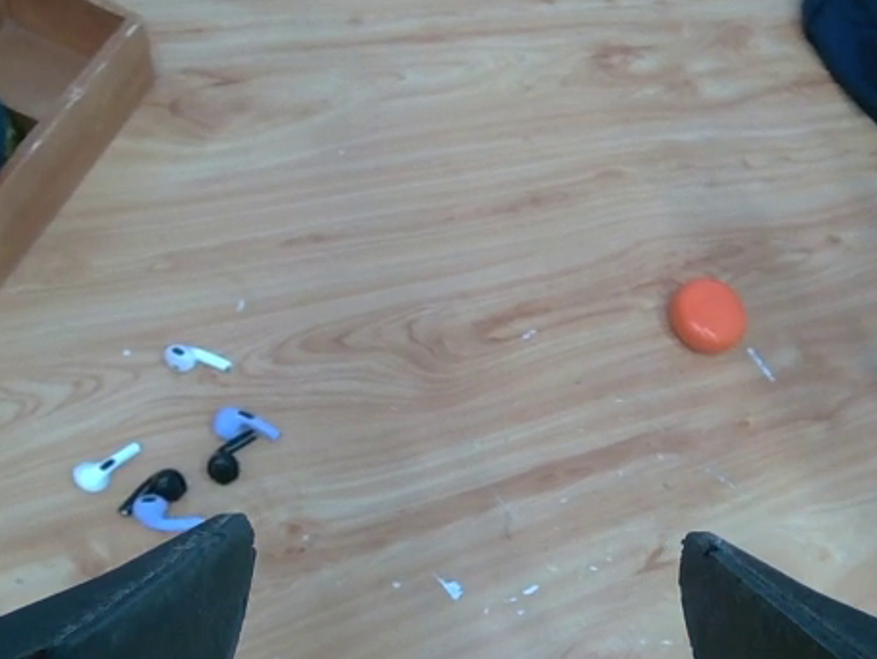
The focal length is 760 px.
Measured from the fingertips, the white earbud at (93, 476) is 26.6 cm away.
